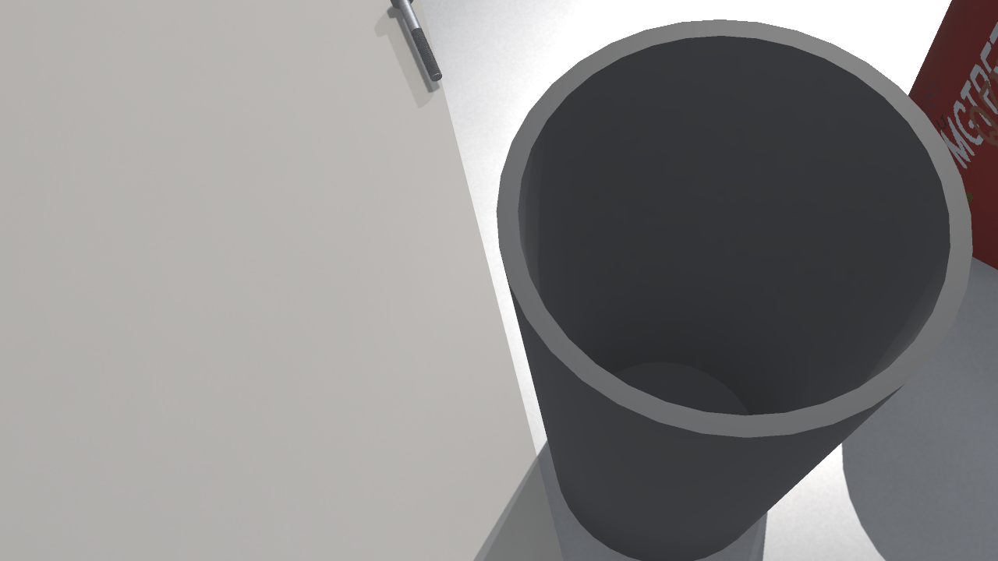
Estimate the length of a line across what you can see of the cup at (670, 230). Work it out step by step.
Physical size ≈ 6.5 cm
Edge pixels: (543, 93), (855, 429)
Apparent size = √((855 − 543)² + (429 − 93)²) = 459 px
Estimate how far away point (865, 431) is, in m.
0.287
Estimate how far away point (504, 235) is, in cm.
18.6
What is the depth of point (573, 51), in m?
0.330
